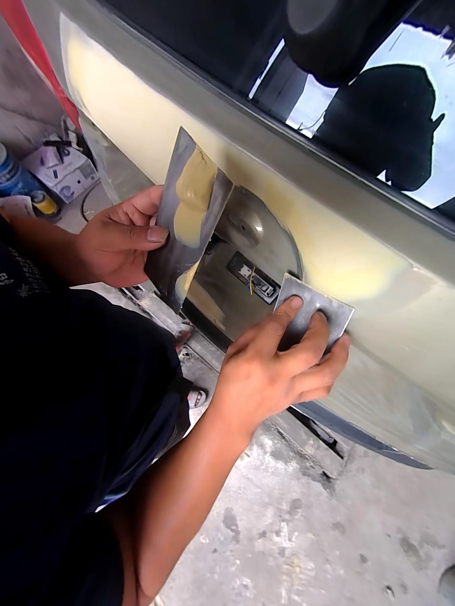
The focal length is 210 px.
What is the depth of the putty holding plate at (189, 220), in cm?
18.2
